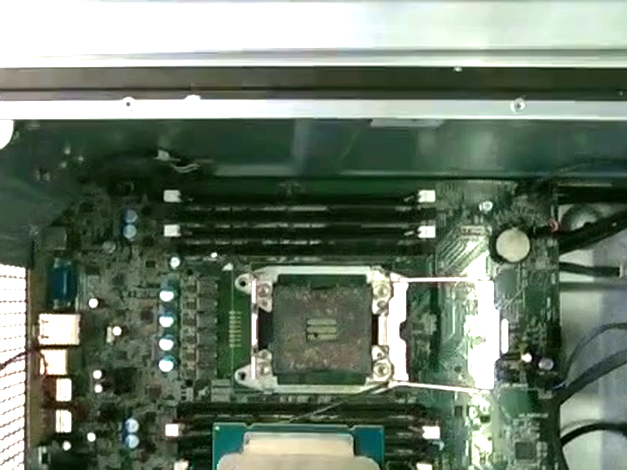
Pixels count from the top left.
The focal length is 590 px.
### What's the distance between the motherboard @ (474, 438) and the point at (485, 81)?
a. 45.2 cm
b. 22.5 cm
b

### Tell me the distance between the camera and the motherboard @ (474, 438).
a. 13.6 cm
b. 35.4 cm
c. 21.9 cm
b

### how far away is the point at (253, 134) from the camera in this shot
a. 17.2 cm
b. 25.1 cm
b

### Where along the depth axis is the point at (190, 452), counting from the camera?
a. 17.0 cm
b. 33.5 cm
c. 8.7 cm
b

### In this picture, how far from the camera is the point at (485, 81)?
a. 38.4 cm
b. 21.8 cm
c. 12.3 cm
b

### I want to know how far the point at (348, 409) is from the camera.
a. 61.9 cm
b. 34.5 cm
b

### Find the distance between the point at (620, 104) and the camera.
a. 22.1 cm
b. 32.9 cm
a

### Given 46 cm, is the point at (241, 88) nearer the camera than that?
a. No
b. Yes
b

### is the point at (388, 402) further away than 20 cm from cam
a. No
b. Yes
b

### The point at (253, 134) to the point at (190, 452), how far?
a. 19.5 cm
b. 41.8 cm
a

